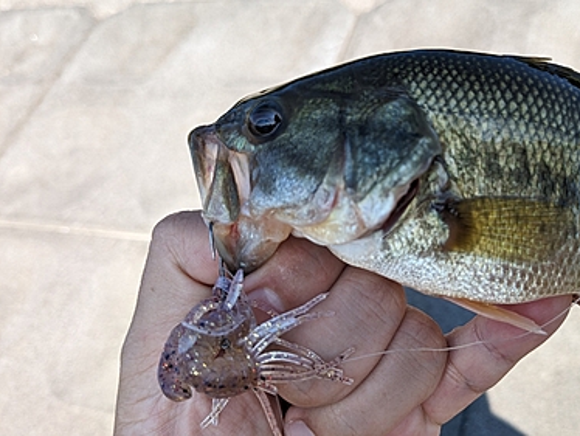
The z-distance from the camera to the spot at column 360, row 123 is 18.4 cm.
From the look of it, the shrimp-shaped soft lure is 18.2 cm from the camera.
In camera coordinates, the spot at column 341, row 281 has a depth of 20.4 cm.
The estimated depth of the spot at column 506, row 154 from the camera is 18.4 cm.
Seen from the camera, the spot at column 374, row 152 lies at a depth of 18.2 cm.
The distance from the spot at column 374, row 152 to the shrimp-shaped soft lure seen at column 239, row 351 is 5.4 cm.
